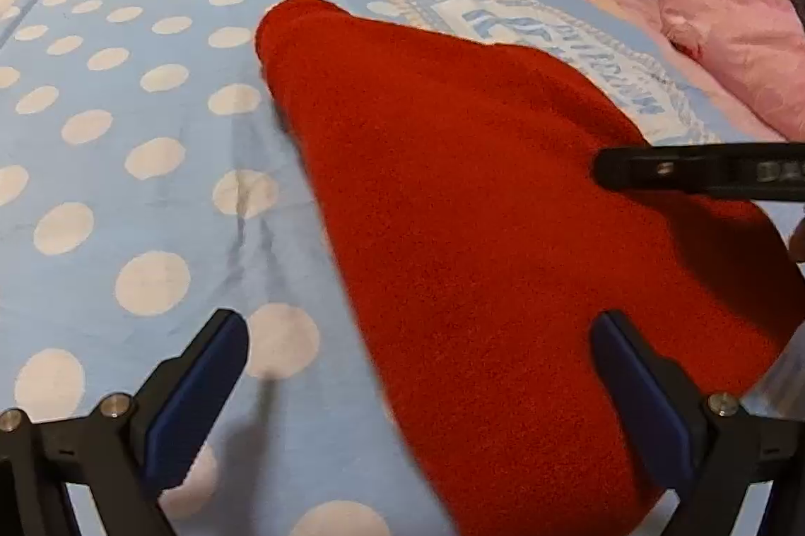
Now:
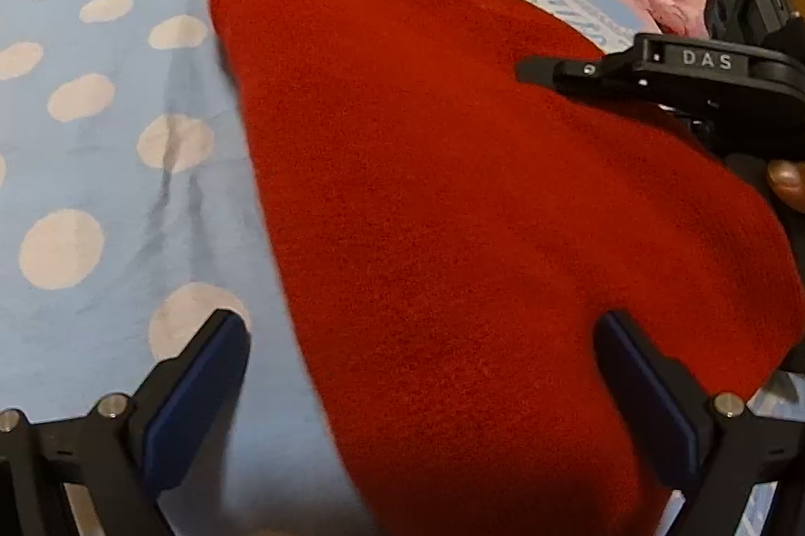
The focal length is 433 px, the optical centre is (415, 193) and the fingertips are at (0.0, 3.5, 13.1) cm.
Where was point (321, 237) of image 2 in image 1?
[378, 261]
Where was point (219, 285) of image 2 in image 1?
[292, 305]
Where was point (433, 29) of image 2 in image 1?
[461, 81]
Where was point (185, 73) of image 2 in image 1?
[246, 134]
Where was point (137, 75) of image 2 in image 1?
[203, 137]
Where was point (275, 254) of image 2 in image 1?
[339, 278]
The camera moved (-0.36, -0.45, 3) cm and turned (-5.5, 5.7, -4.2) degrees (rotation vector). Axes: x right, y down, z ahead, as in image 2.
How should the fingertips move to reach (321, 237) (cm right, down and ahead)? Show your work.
Same point in image 1: (378, 261)
Lens distortion: small
Without the rotation = (378, 261) rotated by (5.5, -5.7, 4.2) degrees = (331, 215)
Shift in y = 215 - 237 = -22 px
Pixels from centre = 215 - 193 = 22 px
Depth = (focal length * move down - pixels from centre * move ahead) / shift = (433 * (-0.45) - 22 * 3) / (-22) = (-194.85 - 66) / (-22) = -260.85 / (-22) = 11.9 cm
Right of the camera = (x - centre x) * depth / focal length = (321 - 415) * 11.9 / 433 = -2.6 cm
Down from the camera = (y - centre y) * depth / focal length = (237 - 193) * 11.9 / 433 = 1.2 cm
From the fingertips = (right, down, depth) - fingertips = (-2.6, 1.2, 11.9) - (0.0, 3.5, 13.1) = (-2.6, -2.3, -1.2) cm
If I closed now, would that point be between the fingertips? no
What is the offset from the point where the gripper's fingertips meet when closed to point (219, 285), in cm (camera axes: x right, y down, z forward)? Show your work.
Same point in image 1: (292, 305)
Lens distortion: too large to triangulate
Depth: about 11.6 cm
Right of the camera: about -5.8 cm
Down from the camera: about 2.7 cm
From the fingertips = (right, down, depth) - fingertips = (-5.8, 2.7, 11.6) - (0.0, 3.5, 13.1) = (-5.8, -0.8, -1.5) cm
If I closed now, would that point be between the fingertips? no
